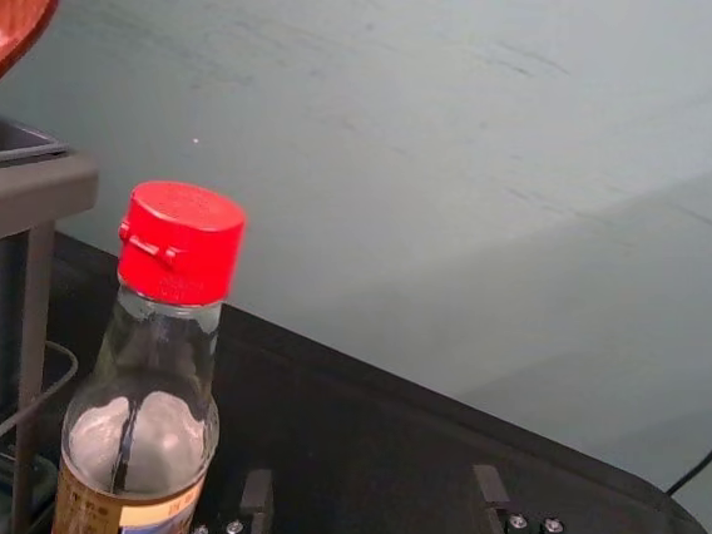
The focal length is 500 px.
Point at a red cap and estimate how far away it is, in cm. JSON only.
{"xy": [181, 231], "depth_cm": 11.3}
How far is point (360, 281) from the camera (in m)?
0.705
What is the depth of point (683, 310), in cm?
64.0
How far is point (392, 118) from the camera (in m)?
0.611
